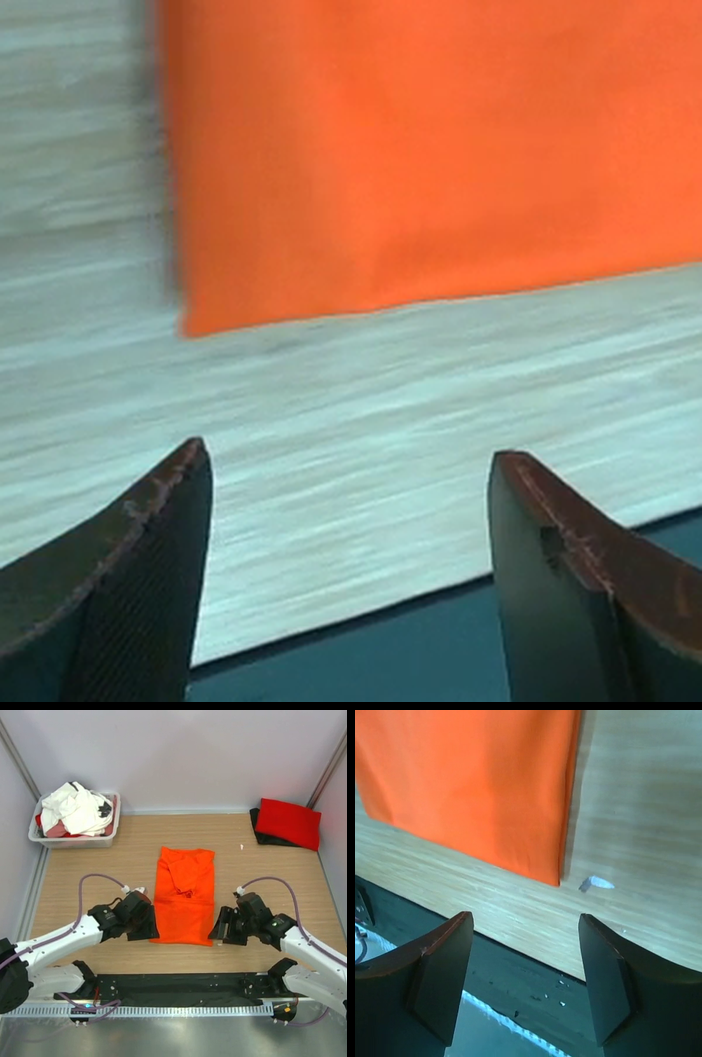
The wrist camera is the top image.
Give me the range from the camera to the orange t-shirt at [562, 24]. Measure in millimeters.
about 185 mm
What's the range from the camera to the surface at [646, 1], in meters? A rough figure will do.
about 0.19 m
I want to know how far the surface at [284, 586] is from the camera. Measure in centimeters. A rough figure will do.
about 25 cm
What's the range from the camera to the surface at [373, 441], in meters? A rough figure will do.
about 0.23 m
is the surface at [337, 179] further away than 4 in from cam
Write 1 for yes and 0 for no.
1
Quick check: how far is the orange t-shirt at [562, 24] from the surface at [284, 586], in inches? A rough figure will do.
about 6 in
